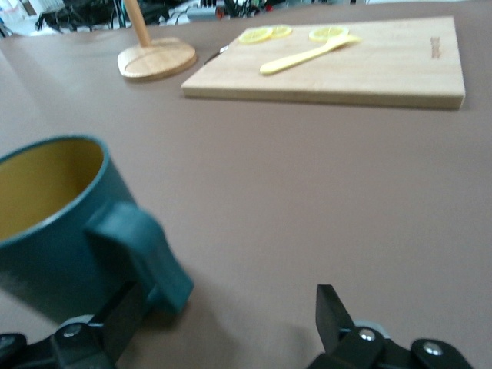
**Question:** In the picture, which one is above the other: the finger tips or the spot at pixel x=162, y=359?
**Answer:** the finger tips

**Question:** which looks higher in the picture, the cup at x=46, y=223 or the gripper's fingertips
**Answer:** the cup at x=46, y=223

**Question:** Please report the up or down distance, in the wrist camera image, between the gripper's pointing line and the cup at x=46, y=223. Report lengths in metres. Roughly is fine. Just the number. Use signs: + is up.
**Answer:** +0.05

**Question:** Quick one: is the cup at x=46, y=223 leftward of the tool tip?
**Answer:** yes

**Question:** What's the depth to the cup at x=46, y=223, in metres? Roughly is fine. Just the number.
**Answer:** 0.12

